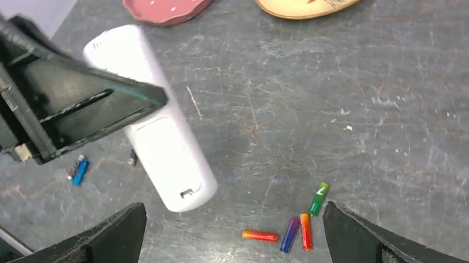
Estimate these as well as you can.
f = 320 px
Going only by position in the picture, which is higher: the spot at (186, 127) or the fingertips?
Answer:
the spot at (186, 127)
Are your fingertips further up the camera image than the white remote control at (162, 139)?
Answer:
no
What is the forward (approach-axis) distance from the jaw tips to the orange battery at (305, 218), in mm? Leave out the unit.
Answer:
119
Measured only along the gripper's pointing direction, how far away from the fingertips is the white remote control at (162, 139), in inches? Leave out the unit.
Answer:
3.4
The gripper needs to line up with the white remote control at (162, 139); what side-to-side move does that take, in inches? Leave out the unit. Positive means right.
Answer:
-2.0
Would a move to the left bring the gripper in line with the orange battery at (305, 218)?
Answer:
no
